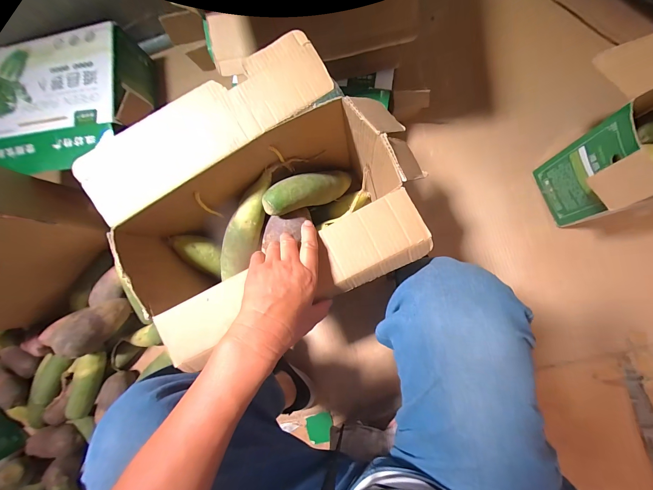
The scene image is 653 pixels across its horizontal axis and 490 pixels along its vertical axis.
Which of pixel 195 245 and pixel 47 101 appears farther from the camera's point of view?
pixel 47 101

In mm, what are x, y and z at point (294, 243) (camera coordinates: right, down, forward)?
(-36, -2, 320)

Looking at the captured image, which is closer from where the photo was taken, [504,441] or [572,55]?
[504,441]

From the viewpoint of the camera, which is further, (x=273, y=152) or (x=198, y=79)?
(x=198, y=79)

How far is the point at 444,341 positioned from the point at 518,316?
0.211 feet

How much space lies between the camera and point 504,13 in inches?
27.10

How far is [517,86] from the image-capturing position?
2.228 feet

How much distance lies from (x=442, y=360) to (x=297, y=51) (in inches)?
15.08

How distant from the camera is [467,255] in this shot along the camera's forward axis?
666mm

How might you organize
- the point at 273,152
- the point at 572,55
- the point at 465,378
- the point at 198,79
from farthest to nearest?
the point at 198,79
the point at 572,55
the point at 273,152
the point at 465,378

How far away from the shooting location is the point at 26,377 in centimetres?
72.2

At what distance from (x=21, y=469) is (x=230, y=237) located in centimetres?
82.9

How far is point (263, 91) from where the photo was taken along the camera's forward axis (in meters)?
0.360

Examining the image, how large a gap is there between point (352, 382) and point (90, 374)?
0.636 meters

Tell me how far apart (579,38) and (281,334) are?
0.938 metres

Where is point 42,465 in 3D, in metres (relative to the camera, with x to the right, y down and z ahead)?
(-0.721, 0.558, 0.713)

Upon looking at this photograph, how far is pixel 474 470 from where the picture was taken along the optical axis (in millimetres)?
262

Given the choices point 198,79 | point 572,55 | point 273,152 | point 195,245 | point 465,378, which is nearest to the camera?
point 465,378

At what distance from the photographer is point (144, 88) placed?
788 millimetres

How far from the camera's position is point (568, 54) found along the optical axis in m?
0.658

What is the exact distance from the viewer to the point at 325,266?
12.94 inches

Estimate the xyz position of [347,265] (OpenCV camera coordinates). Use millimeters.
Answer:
(25, 25, 329)

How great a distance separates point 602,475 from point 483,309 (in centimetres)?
72.1
